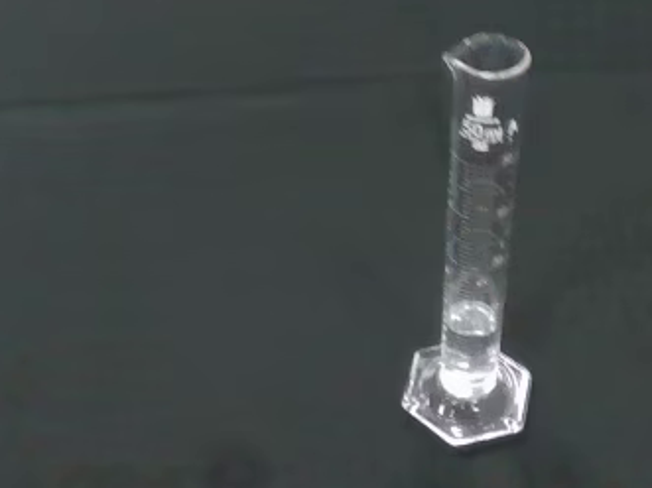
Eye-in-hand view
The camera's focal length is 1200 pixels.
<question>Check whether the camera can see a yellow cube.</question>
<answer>no</answer>
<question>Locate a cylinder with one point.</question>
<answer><477, 258></answer>
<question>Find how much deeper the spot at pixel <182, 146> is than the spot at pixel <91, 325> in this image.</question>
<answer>about 9.9 centimetres</answer>
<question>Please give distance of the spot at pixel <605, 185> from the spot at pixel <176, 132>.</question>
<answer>about 25.2 centimetres</answer>
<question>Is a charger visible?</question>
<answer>no</answer>
